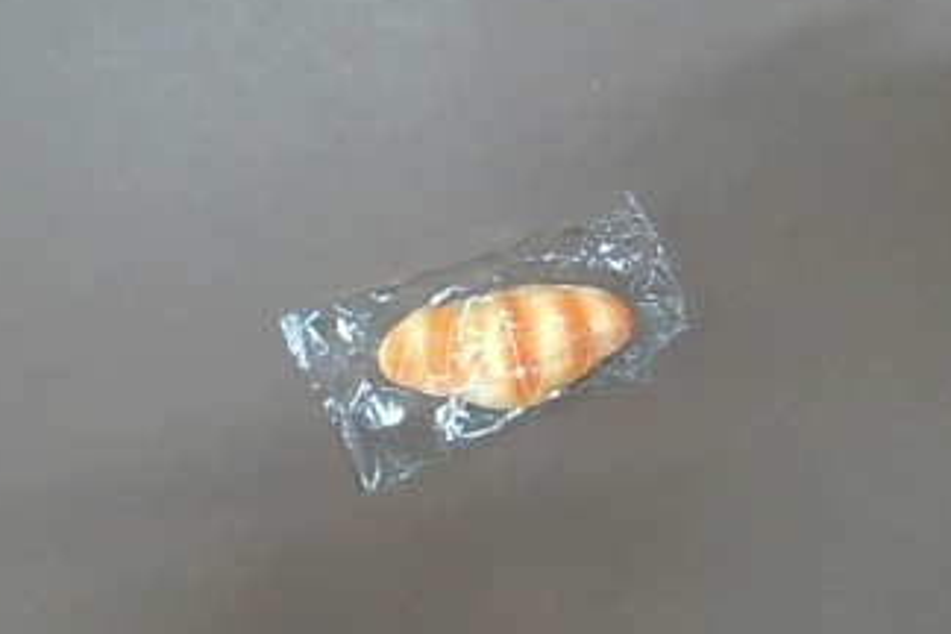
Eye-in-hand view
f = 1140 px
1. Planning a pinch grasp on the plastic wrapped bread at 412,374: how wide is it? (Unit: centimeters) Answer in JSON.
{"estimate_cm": 9.0}
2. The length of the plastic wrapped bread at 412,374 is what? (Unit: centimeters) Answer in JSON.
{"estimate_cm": 20.5}
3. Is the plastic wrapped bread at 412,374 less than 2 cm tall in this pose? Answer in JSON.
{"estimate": false}
